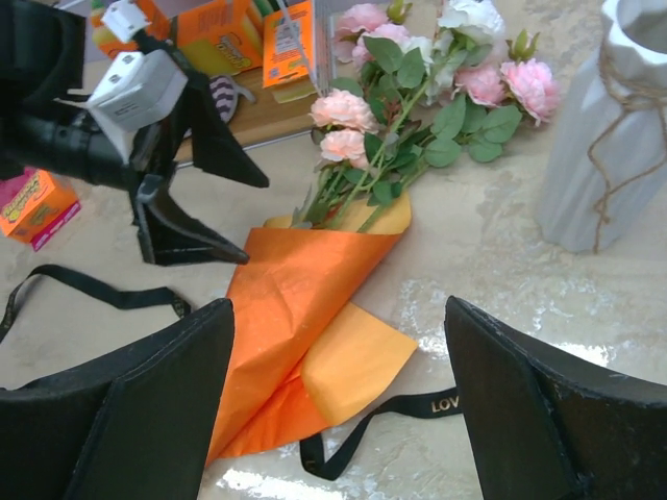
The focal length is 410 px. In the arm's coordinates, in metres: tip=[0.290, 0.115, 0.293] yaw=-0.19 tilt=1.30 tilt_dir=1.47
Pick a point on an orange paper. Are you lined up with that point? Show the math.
Orange paper: pixel (314, 358)
Where the gripper would land, going straight down: (432, 384)
Gap right in the picture ≈ -0.114 m
Gap up in the picture ≈ 0.027 m
Picture right, in the arm's axes = (cos(yaw), sin(yaw)) = (cos(-0.19), sin(-0.19)) = (0.982, -0.189)
Picture up, in the arm's axes = (-sin(yaw), cos(yaw)) = (0.189, 0.982)
Move = gap right × picture right + gap up × picture up = -0.114 × (0.982, -0.189) + 0.027 × (0.189, 0.982) = (-0.107, 0.048) m
Goal = tip + move = (0.290, 0.115) + (-0.107, 0.048) = (0.183, 0.163) m
Distance to move = √((-0.107)² + 0.048²) = 0.117 m
Lined up (within 0.02 m)? 0.117 ≥ 0.02, so no
